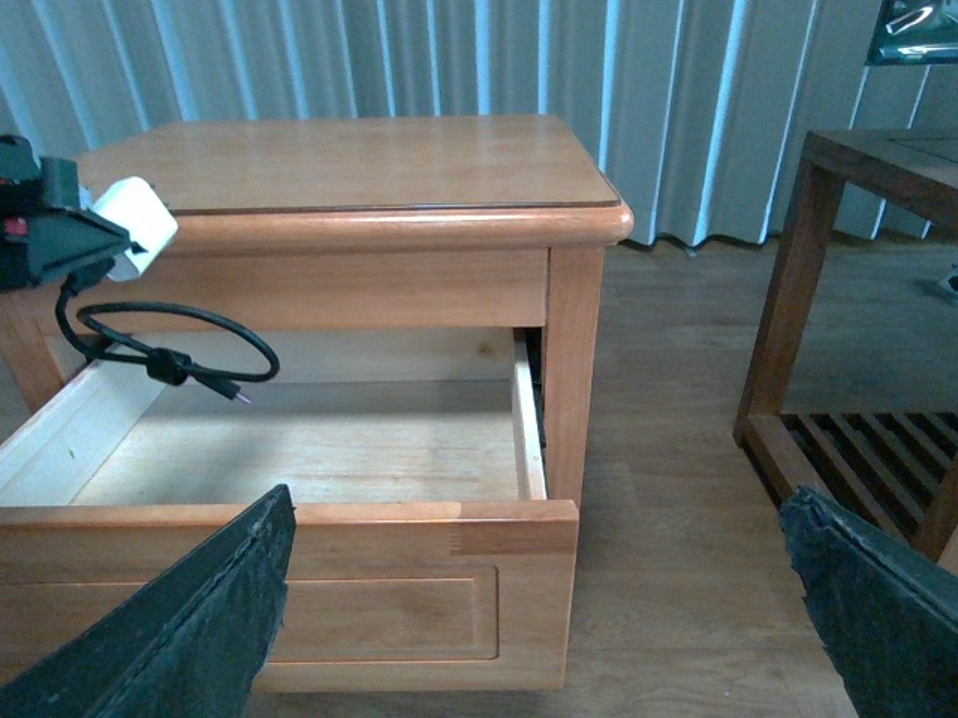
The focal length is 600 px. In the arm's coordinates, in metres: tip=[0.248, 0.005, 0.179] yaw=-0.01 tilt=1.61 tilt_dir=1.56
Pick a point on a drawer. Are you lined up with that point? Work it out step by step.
Drawer: pixel (298, 599)
Where the gripper would land if it went straight down: below the image
Gap right in the image ~ -0.107 m
Gap up in the image ~ 0.136 m
Image right, in the arm's axes = (cos(yaw), sin(yaw)) = (cos(-0.01), sin(-0.01)) = (1.000, -0.010)
Image up, in the arm's axes = (-sin(yaw), cos(yaw)) = (0.010, 1.000)
Move = gap right * image right + gap up * image up = -0.107 * (1.000, -0.010) + 0.136 * (0.010, 1.000) = (-0.106, 0.137) m
Target = tip + move = (0.248, 0.005) + (-0.106, 0.137) = (0.142, 0.142) m
Distance to move = sqrt((-0.106)**2 + 0.137**2) = 0.173 m
Lined up (within 0.02 m)? 0.173 >= 0.02, so no
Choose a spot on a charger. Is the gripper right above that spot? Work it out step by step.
Charger: pixel (132, 217)
Where the gripper would land if it went straight down: below the image
Gap right in the image ~ -0.189 m
Gap up in the image ~ 0.229 m
Image right, in the arm's axes = (cos(yaw), sin(yaw)) = (cos(-0.01), sin(-0.01)) = (1.000, -0.010)
Image up, in the arm's axes = (-sin(yaw), cos(yaw)) = (0.010, 1.000)
Move = gap right * image right + gap up * image up = -0.189 * (1.000, -0.010) + 0.229 * (0.010, 1.000) = (-0.187, 0.231) m
Target = tip + move = (0.248, 0.005) + (-0.187, 0.231) = (0.061, 0.236) m
Distance to move = sqrt((-0.187)**2 + 0.231**2) = 0.297 m
Lined up (within 0.02 m)? 0.297 >= 0.02, so no
